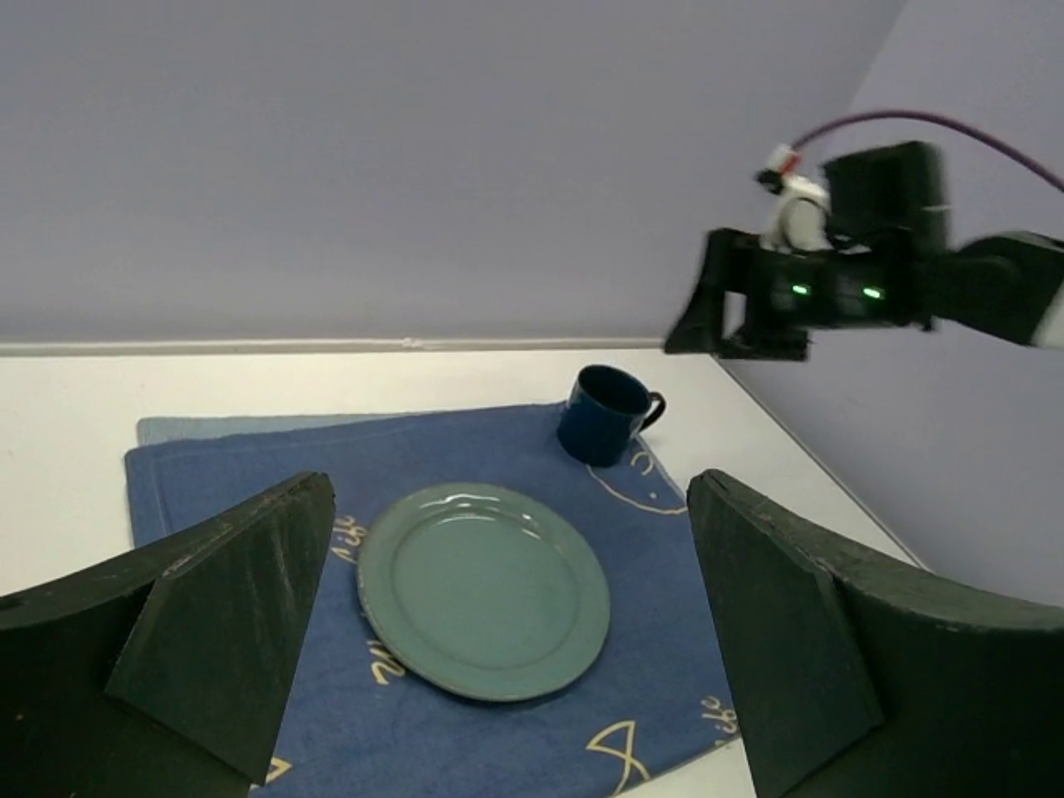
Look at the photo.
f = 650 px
Which one would leave less free room on a small plate if set down on it, the dark blue mug or the plate located at (x=482, y=591)? -> the plate
If both sat the same distance from one lamp, which of the plate located at (x=482, y=591) or the dark blue mug would cast the larger shadow? -> the plate
